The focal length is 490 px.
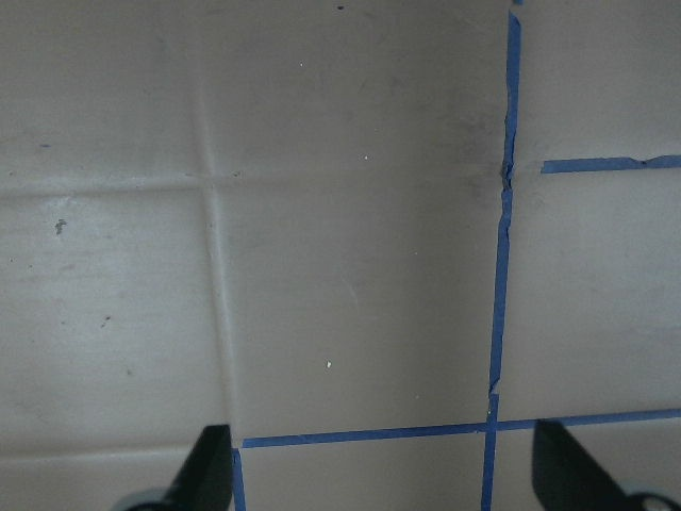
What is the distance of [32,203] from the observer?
1.255ft

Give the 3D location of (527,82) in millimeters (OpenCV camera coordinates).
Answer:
(140, -132, 377)

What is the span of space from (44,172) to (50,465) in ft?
0.88

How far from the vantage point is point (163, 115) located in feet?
1.21

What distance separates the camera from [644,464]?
1.601ft

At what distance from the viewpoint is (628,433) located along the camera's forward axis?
0.48 meters

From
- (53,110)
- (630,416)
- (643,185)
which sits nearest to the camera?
(53,110)

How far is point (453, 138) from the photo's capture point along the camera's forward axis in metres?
0.39

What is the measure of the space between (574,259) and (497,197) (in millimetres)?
89

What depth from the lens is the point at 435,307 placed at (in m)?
0.42

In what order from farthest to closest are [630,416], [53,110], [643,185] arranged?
1. [630,416]
2. [643,185]
3. [53,110]

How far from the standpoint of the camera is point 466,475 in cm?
48.1

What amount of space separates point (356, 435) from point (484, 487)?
14.4cm

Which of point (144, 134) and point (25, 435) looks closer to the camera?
point (144, 134)

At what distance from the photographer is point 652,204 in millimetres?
411

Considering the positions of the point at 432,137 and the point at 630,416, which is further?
the point at 630,416

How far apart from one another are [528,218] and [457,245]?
63 millimetres

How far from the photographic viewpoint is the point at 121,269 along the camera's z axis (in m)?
0.40

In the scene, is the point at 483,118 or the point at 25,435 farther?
the point at 25,435

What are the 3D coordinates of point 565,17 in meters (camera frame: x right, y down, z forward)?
(0.164, -0.177, 0.366)

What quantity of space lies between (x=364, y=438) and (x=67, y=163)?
34.4cm

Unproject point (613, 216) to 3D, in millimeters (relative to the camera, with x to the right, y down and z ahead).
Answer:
(225, -32, 412)

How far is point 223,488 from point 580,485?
0.09m
